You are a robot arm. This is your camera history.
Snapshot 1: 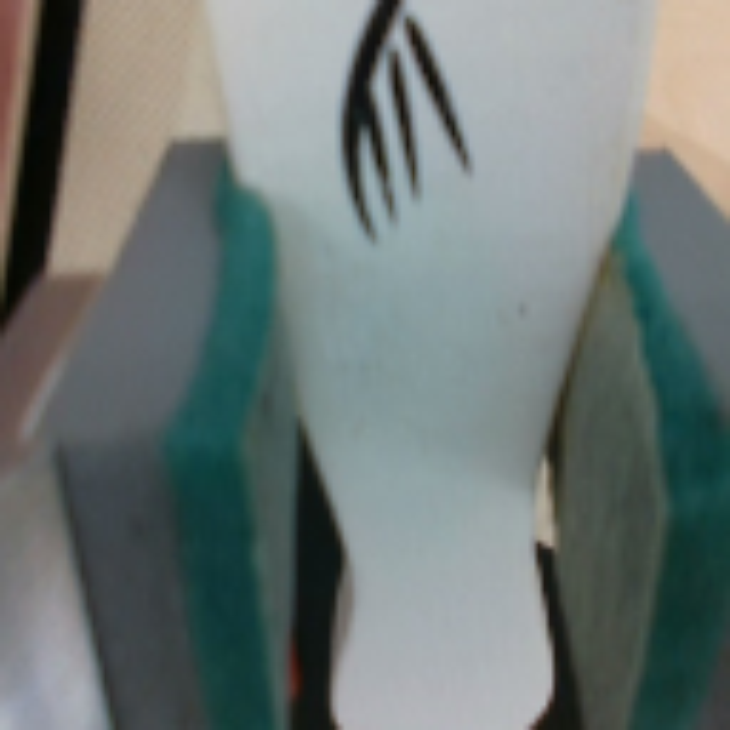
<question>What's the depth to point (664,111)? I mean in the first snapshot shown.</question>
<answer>0.261 meters</answer>
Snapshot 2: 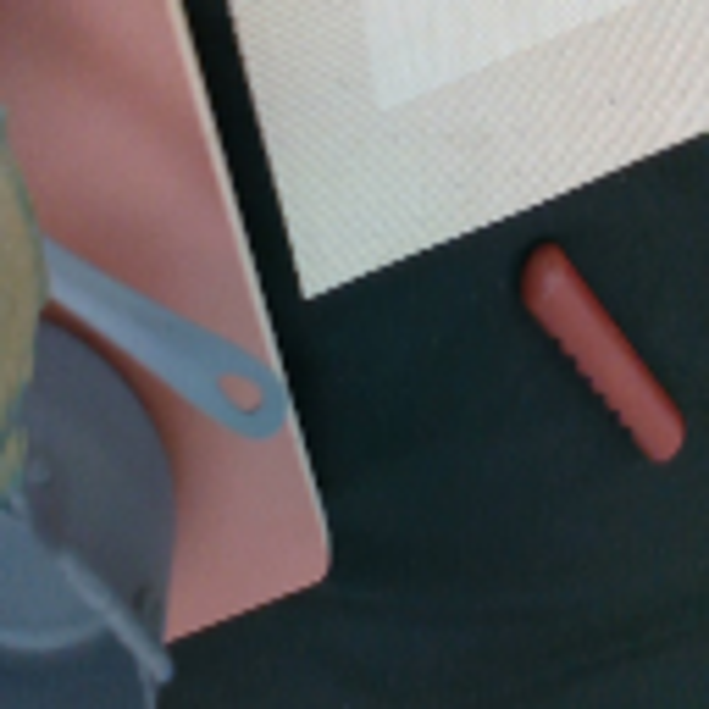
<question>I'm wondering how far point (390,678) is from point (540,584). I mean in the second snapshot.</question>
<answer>0.081 meters</answer>
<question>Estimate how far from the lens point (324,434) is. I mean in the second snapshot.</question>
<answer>0.278 meters</answer>
